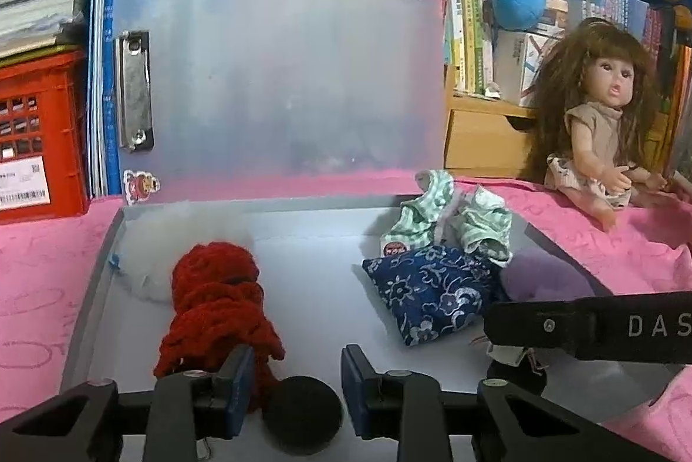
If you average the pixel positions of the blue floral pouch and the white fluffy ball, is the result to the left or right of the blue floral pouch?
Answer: left
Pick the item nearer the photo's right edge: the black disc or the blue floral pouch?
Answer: the blue floral pouch
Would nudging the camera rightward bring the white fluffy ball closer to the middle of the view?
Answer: no
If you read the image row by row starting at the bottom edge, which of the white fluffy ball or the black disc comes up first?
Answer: the black disc
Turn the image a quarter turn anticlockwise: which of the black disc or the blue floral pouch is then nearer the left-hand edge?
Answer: the blue floral pouch
